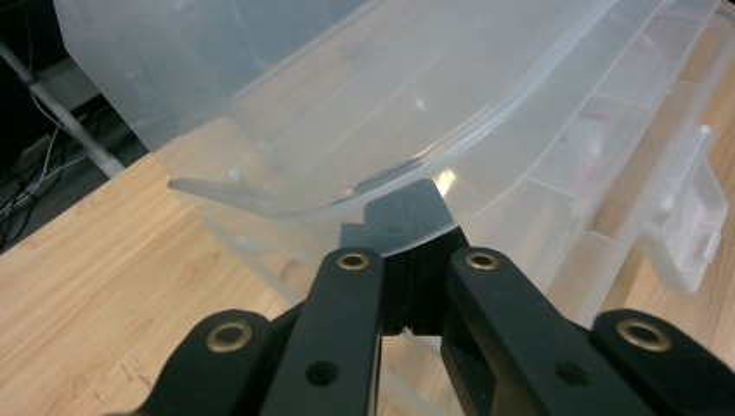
- Point 493,307 or point 63,153: which one is farther away from the camera?
[A] point 63,153
[B] point 493,307
- A
- Let me know the depth of point 56,146.
[A] 161.1 centimeters
[B] 759.4 centimeters
[C] 1648.9 centimeters
[D] 349.7 centimeters
- A
- I need to know which is nearer the camera, point 486,337 or point 695,337.
[A] point 695,337
[B] point 486,337
- B
- Pick the nearer of point 215,331 and point 285,295.
[A] point 215,331
[B] point 285,295
- A
